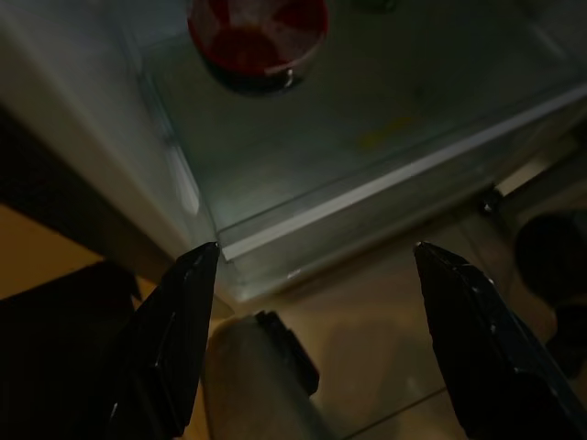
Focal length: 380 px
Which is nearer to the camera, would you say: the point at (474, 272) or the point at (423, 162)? the point at (474, 272)
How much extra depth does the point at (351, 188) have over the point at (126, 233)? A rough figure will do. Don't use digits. one hundred ninety millimetres
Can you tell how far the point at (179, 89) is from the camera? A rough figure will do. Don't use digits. three hundred forty millimetres
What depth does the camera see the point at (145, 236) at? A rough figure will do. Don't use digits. one hundred forty-one millimetres
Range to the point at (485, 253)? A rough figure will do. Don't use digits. six hundred two millimetres
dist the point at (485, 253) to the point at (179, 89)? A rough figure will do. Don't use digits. five hundred twenty-three millimetres
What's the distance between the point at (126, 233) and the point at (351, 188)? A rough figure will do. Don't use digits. two hundred twenty-one millimetres
